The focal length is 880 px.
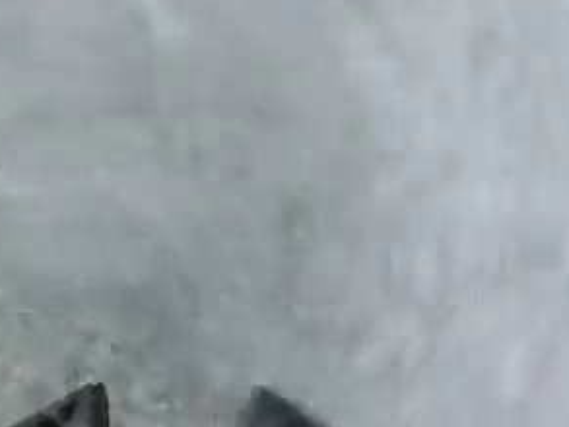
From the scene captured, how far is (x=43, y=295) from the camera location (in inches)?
7.73

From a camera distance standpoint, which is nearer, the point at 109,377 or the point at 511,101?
the point at 109,377

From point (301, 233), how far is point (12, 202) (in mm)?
79

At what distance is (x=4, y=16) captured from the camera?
19.7 centimetres

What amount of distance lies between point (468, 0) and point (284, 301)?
0.356 feet

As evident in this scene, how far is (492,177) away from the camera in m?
0.28

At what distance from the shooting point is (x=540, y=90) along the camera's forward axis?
288mm

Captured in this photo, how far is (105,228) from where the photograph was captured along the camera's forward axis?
206mm

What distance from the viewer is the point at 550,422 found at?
28.0 cm

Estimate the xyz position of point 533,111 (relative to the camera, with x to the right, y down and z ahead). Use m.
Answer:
(0.074, -0.030, 0.286)

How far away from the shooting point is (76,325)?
0.657 feet

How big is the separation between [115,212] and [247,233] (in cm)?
3.7

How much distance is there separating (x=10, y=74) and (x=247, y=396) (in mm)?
99

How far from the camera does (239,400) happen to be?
0.730 ft

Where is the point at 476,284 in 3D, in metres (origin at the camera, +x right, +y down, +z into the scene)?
(0.055, 0.021, 0.268)

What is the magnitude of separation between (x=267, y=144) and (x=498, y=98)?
8.3 centimetres

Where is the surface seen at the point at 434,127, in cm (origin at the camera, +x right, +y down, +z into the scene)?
(4.2, -2.4, 26.4)

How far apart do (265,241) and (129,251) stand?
0.04 metres

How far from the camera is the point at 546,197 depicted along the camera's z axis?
0.938 feet
